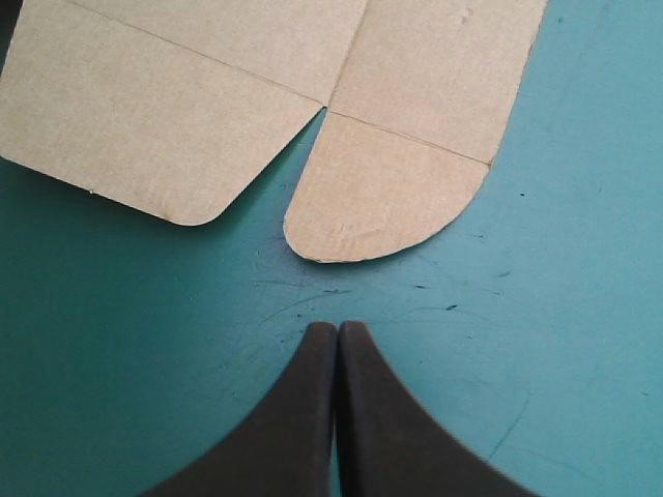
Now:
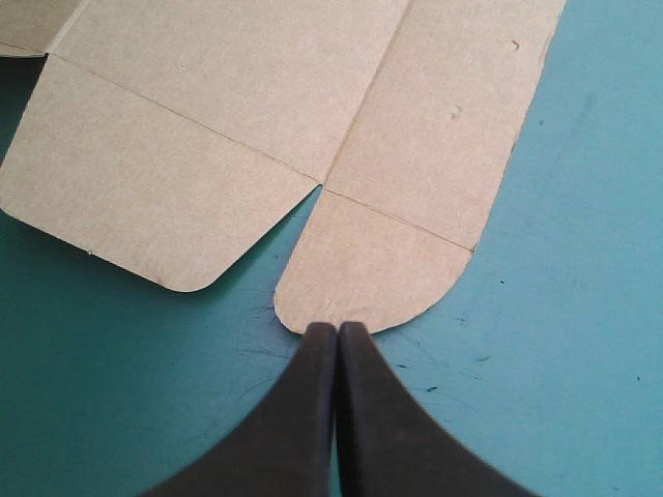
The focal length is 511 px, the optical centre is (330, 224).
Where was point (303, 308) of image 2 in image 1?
[314, 234]
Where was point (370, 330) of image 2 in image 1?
[385, 253]
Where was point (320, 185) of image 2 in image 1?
[325, 108]
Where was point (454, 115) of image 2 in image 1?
[464, 19]
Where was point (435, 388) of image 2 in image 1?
[455, 306]
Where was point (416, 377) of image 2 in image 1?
[435, 296]
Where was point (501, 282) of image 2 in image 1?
[522, 195]
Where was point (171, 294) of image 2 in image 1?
[179, 228]
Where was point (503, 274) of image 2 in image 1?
[523, 187]
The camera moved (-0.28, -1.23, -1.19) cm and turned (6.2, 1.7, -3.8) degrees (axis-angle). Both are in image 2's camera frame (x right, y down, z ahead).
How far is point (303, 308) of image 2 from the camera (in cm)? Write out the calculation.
Same point in image 1: (314, 234)
Lens distortion: small
With the camera's turn undone = (314, 234) rotated by (-6.2, -1.7, 3.8) degrees = (296, 288)
Shift in y = 288 − 308 = -20 px
Pixels from centre = 288 − 224 = 64 px
Depth = (focal length × move down − pixels from centre × move ahead) / shift = (511 × (-1.23) − 64 × (-1.19)) / (-20) = (-628.53 − (-76.16)) / (-20) = -552.37 / (-20) = 27.6 cm
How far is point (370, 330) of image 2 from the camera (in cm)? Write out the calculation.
Same point in image 1: (385, 253)
Lens distortion: small
With the camera's turn undone = (385, 253) rotated by (-6.2, -1.7, 3.8) degrees = (366, 312)
Shift in y = 312 − 330 = -18 px
Pixels from centre = 312 − 224 = 88 px
Depth = (focal length × move down − pixels from centre × move ahead) / shift = (511 × (-1.23) − 88 × (-1.19)) / (-18) = (-628.53 − (-104.72)) / (-18) = -523.81 / (-18) = 29.1 cm
